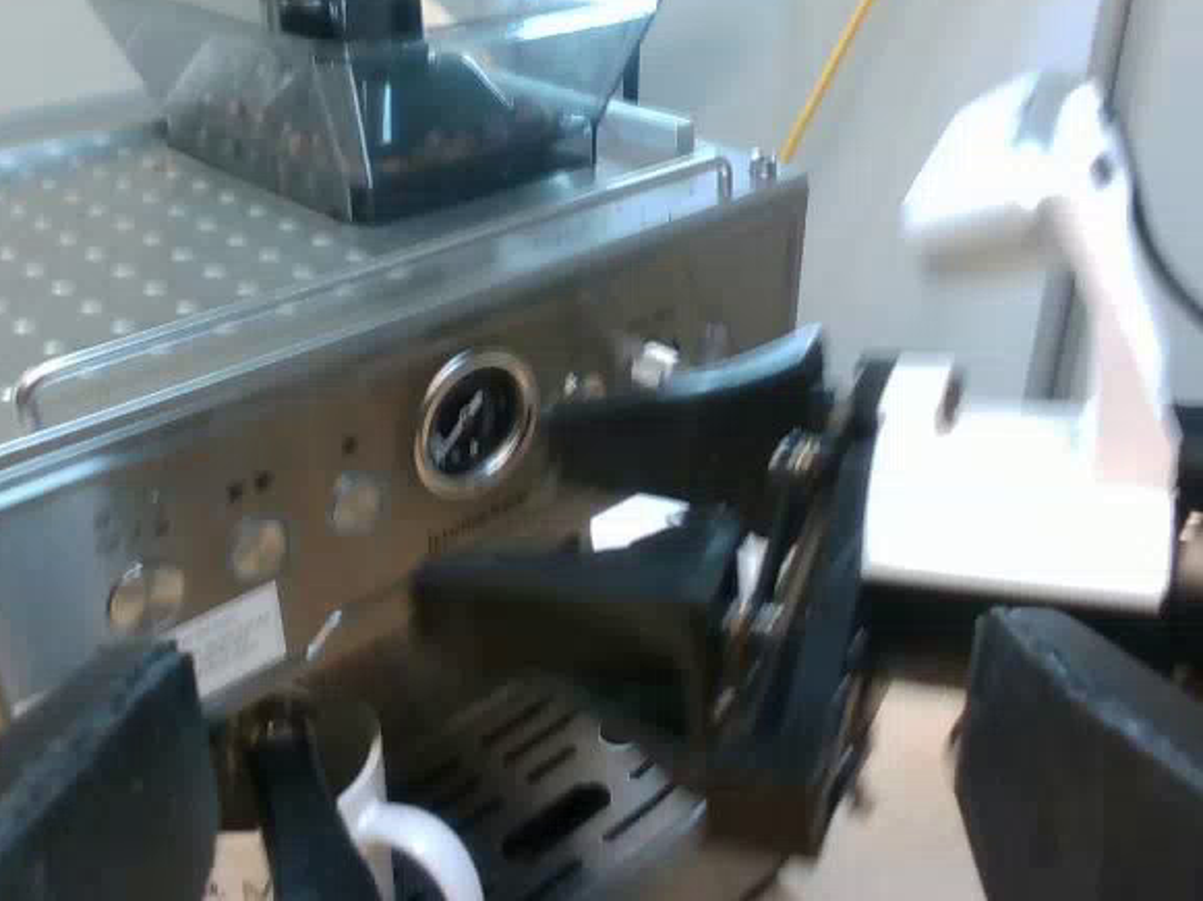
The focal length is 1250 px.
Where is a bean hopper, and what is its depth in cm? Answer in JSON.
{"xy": [375, 63], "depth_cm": 35.8}
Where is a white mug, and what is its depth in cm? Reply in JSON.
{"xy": [382, 819], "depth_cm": 41.9}
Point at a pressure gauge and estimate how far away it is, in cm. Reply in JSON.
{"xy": [477, 421], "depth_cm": 36.2}
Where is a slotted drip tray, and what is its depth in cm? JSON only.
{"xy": [541, 777], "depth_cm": 54.4}
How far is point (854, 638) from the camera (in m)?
0.223
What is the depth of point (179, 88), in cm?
42.3
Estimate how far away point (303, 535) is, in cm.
32.9
